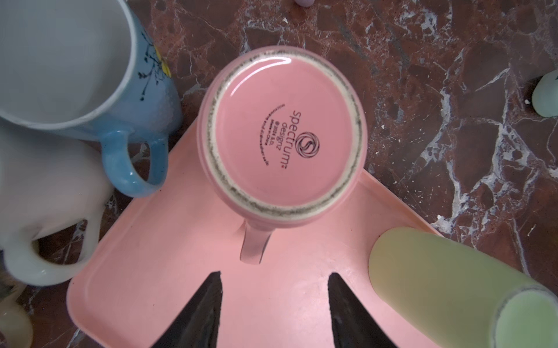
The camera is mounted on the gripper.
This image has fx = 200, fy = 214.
Input: Sideways direction to move the gripper toward the white mug at pixel column 57, row 189?
Output: left
Input: Horizontally, relative to the pink mug at pixel column 282, row 123, is the white mug at pixel column 57, row 189 left or right in the picture?
Output: left
Input: For moving the pink mug at pixel column 282, row 123 to the white mug at pixel column 57, row 189, state the direction in the image: up or down.
Output: down
